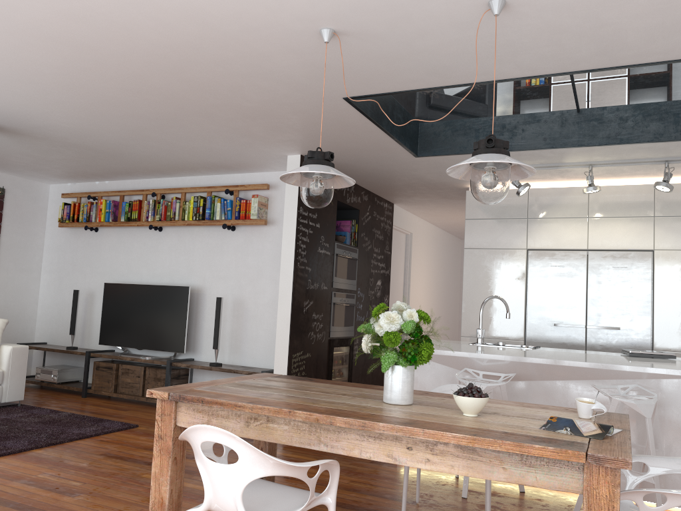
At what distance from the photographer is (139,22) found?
2968mm

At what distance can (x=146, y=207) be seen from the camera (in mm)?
6623

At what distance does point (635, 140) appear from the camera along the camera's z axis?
176 inches

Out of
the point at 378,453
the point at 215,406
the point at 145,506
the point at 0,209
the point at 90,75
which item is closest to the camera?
the point at 378,453

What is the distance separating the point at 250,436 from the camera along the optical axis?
2382mm

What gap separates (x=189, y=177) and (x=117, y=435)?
2.96 meters

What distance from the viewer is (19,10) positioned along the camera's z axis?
2918 millimetres

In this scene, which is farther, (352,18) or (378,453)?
(352,18)

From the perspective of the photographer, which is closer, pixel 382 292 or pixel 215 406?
pixel 215 406

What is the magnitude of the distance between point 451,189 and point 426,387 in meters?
2.87

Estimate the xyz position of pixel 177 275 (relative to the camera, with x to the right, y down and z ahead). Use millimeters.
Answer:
(-1812, 225, 6547)

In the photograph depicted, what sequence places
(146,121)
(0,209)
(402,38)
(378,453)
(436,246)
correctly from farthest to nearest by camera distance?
(436,246) → (0,209) → (146,121) → (402,38) → (378,453)

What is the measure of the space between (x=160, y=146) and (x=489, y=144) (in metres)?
3.72

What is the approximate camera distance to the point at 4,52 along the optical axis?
11.3 feet

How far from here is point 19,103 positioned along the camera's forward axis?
172 inches

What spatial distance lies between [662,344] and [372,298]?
3038 mm

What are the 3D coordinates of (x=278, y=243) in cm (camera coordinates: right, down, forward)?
(-64, -12, 603)

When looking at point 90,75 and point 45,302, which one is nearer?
point 90,75

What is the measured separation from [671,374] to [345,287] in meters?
3.33

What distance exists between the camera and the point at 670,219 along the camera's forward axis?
5.40 m

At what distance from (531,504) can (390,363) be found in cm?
182

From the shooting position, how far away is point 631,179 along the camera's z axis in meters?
5.65

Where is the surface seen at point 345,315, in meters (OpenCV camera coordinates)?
(0.05, 0.64, 6.28)
